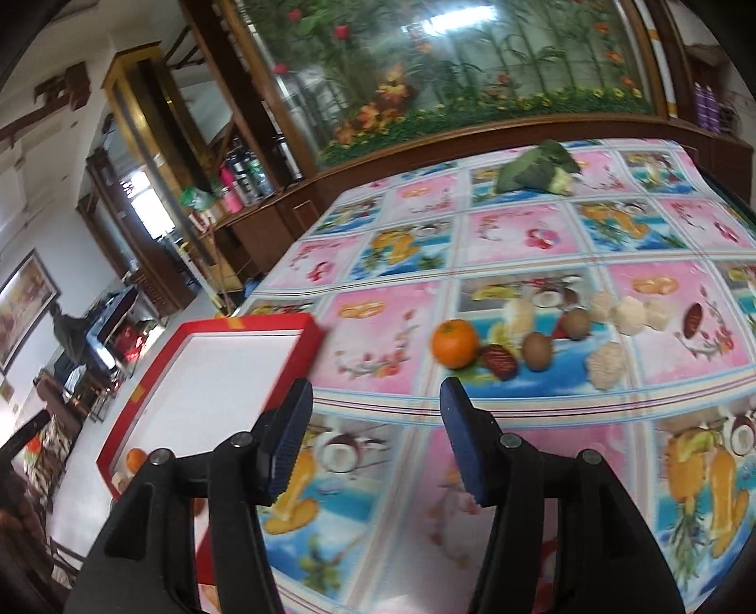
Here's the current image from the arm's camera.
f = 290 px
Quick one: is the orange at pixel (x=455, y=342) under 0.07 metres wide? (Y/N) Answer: Y
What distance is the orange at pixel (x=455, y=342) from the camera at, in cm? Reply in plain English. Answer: The distance from the camera to the orange at pixel (x=455, y=342) is 18.8 centimetres.
